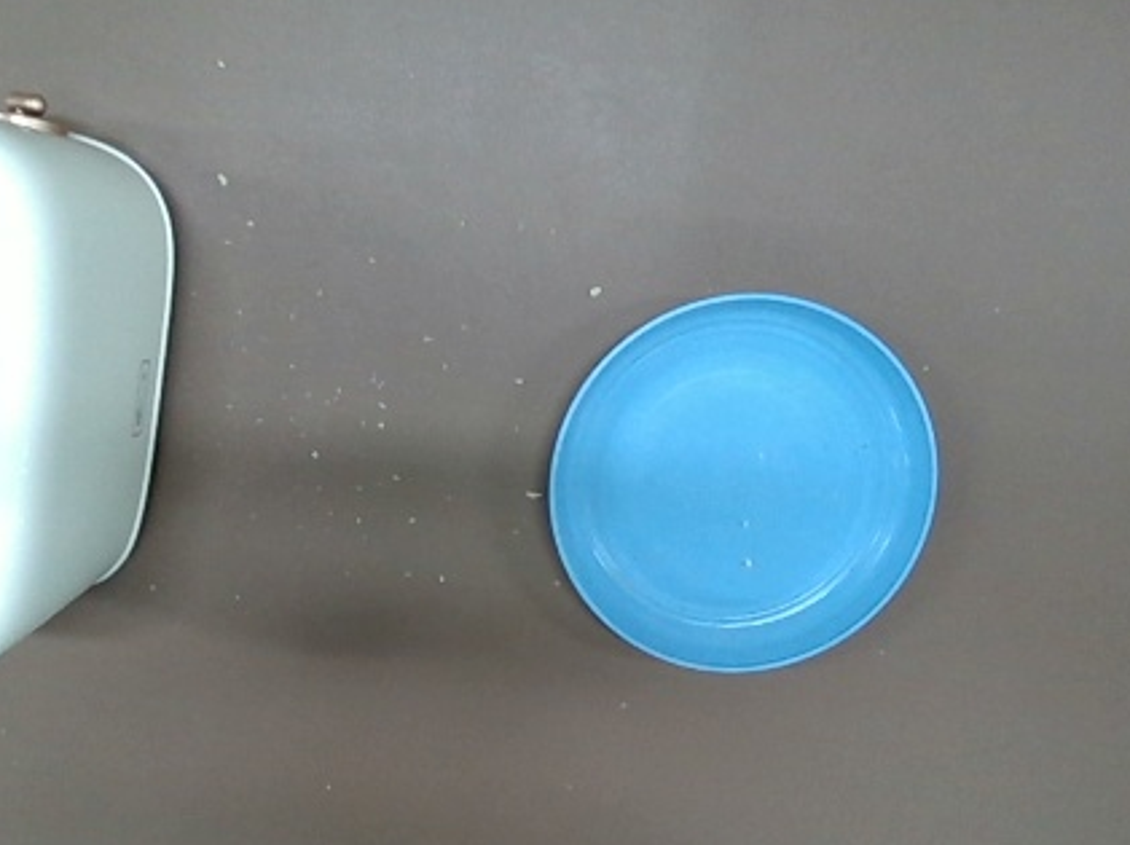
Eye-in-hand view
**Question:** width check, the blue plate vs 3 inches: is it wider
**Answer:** yes

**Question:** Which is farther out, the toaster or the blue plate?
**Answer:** In this photo, of the toaster and the blue plate, the more distant one is the blue plate.

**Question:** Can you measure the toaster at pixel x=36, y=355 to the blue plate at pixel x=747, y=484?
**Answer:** The toaster and the blue plate are 13.8 inches apart.

